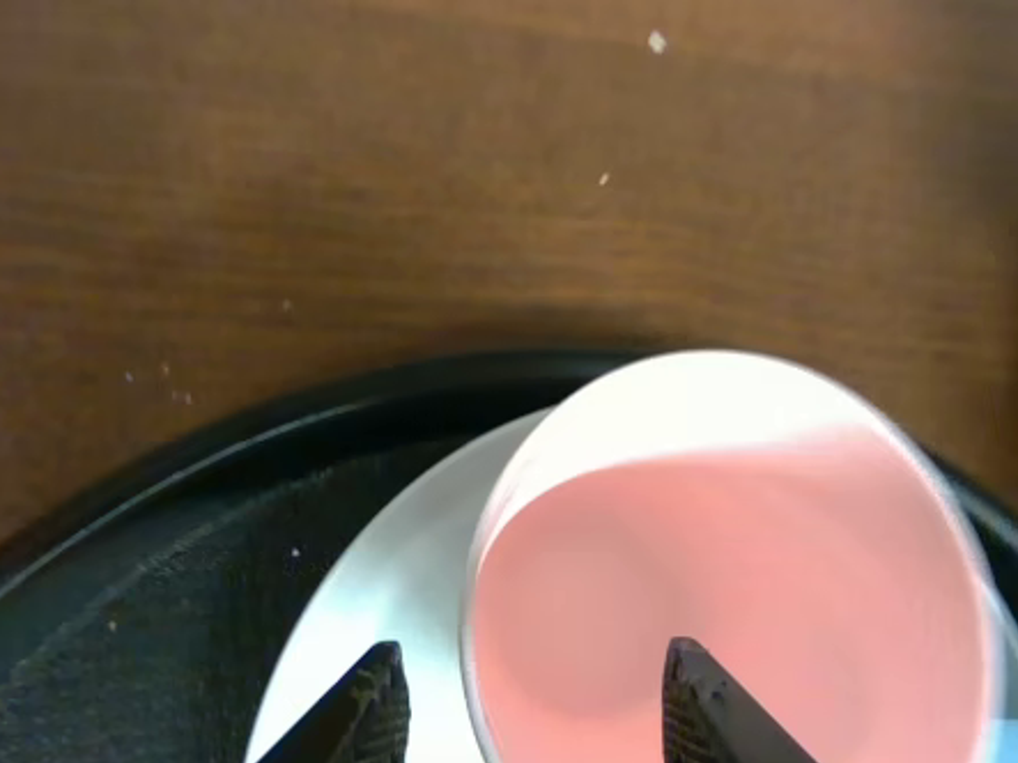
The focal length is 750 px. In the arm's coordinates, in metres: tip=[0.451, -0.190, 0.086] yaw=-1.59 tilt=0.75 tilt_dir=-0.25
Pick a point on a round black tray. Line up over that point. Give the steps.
Round black tray: at (47, 708)
Going straight down, the gripper lands at: (461, 651)
Gap right in the picture ~ -0.088 m
Gap up in the picture ~ -0.013 m
Picture right, in the arm's axes = (cos(yaw), sin(yaw)) = (cos(-1.59), sin(-1.59)) = (-0.019, -1.000)
Picture up, in the arm's axes = (-sin(yaw), cos(yaw)) = (1.000, -0.019)
Move = gap right * picture right + gap up * picture up = -0.088 * (-0.019, -1.000) + (-0.013) * (1.000, -0.019) = (-0.011, 0.088) m
Target = tip + move = (0.451, -0.190) + (-0.011, 0.088) = (0.440, -0.102) m
Length of the move = sqrt((-0.011)**2 + 0.088**2) = 0.089 m
Lined up to begin with (within 0.02 m)? 0.089 >= 0.02, so no
